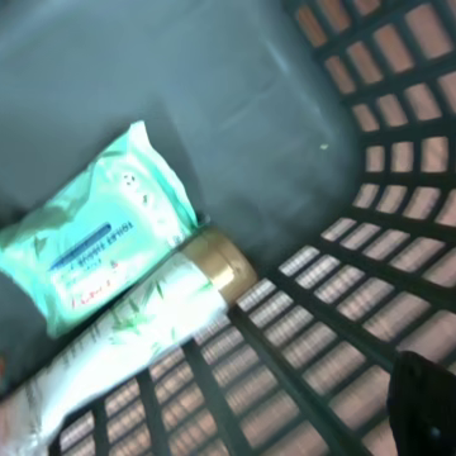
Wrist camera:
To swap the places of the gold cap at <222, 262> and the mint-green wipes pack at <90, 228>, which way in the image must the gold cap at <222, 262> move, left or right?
left
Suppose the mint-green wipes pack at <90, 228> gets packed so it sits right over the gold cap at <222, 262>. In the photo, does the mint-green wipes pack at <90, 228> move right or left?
right
